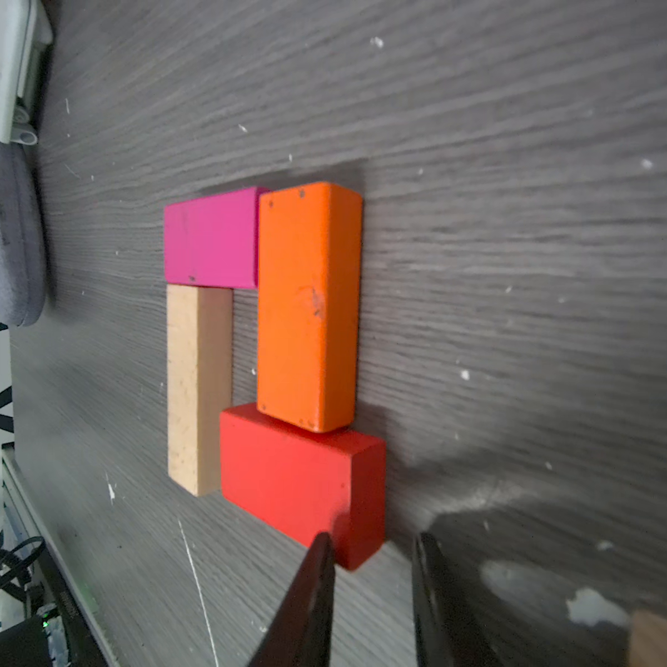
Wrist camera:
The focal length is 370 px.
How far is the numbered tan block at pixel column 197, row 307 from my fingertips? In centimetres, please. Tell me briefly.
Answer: Roughly 9.8 cm.
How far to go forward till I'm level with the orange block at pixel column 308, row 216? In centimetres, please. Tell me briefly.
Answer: Approximately 3.6 cm.
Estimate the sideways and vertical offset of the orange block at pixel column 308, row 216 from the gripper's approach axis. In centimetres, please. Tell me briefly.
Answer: It's 1.9 cm left and 7.1 cm up.
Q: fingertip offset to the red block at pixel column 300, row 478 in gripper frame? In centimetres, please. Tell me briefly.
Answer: It's 2.3 cm left, 0.9 cm up and 1.4 cm forward.
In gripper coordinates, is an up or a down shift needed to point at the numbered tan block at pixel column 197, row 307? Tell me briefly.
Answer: It's up.
